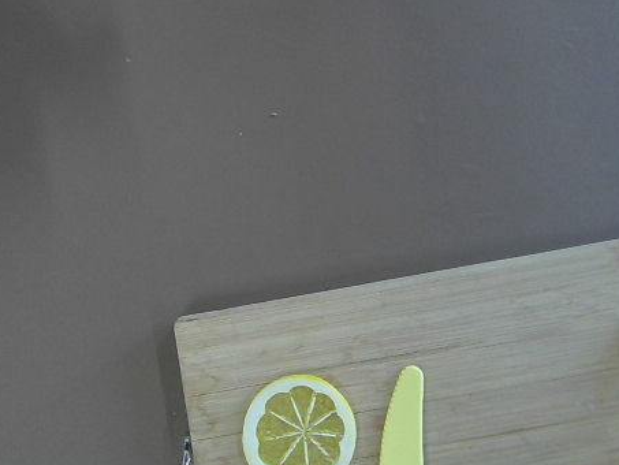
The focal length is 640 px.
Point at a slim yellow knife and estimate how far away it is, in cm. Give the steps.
Pixel: (401, 458)
Edge pixels: (382, 443), (421, 443)
Size in the image = 421 − 382 = 39 px
True size ≈ 2.0 cm
Distance from the camera = focal length × true size ÷ size in the image = 640 × 2.0 ÷ 39 = 32.8 cm
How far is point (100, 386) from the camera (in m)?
0.347
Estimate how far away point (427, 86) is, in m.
0.365
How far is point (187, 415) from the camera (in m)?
0.331
